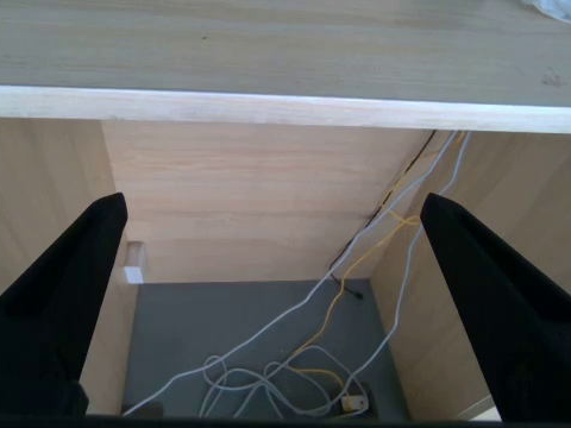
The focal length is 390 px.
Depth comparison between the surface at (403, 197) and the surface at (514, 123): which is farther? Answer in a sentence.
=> My answer is the surface at (403, 197).
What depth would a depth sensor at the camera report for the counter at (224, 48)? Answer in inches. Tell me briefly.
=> Estimated at 8.7 in.
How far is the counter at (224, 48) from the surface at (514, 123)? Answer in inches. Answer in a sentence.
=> It's about 6.1 in.
